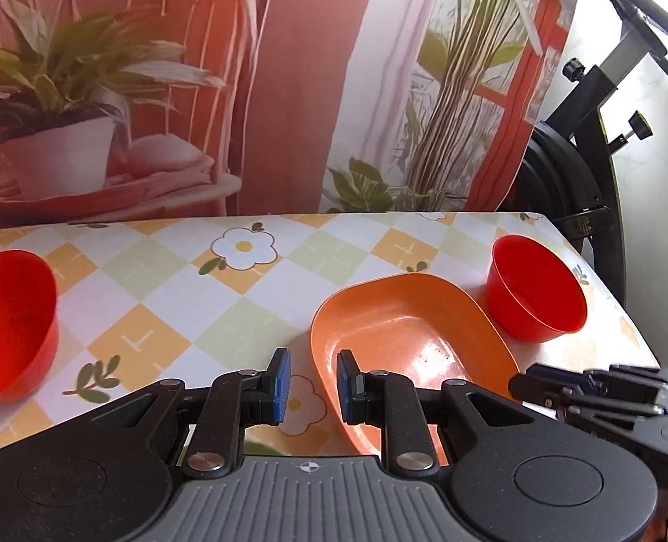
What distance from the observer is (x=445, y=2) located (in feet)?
1.075

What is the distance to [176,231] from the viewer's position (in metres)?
0.304

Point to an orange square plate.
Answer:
[406,332]

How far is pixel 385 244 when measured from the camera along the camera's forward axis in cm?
35.3

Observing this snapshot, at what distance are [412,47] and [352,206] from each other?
25.1 cm

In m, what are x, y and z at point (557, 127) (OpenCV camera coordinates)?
(0.480, -0.302, 0.593)

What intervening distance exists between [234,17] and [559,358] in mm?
464

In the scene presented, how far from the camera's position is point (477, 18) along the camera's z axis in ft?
1.157

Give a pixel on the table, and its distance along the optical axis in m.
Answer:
[222, 313], 0.256 m

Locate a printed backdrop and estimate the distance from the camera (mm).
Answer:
(269, 95), 359 mm

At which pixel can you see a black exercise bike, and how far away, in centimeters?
[591,152], 54.2 centimeters

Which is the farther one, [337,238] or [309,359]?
[337,238]

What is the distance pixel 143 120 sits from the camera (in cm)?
31.4

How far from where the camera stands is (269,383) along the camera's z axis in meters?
0.104

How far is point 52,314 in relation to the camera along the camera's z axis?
0.178 meters

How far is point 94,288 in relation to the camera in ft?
0.779

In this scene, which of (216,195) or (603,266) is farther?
(603,266)

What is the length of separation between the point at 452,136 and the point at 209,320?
45.7 cm

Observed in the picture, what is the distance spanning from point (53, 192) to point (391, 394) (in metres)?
0.420

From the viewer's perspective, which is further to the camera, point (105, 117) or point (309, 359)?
point (105, 117)

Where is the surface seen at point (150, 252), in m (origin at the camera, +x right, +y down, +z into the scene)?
(-0.159, -0.017, 0.278)
